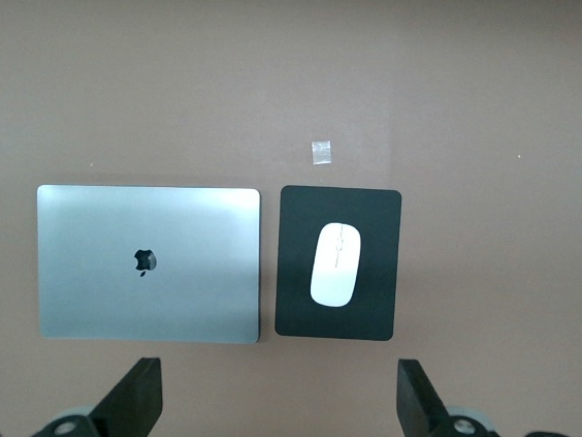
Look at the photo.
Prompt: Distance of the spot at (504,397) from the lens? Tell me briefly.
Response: Around 0.539 m.

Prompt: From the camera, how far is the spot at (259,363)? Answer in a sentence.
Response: Its depth is about 0.558 m.

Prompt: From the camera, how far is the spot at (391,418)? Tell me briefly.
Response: 0.551 m from the camera.

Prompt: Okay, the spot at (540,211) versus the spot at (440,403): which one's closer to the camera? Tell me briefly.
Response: Going with the spot at (440,403).

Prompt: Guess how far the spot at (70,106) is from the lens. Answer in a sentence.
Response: It's roughly 0.553 m from the lens.

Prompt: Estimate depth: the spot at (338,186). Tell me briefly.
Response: 0.538 m, roughly.

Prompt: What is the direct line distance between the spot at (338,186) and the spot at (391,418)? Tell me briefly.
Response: ~0.331 m

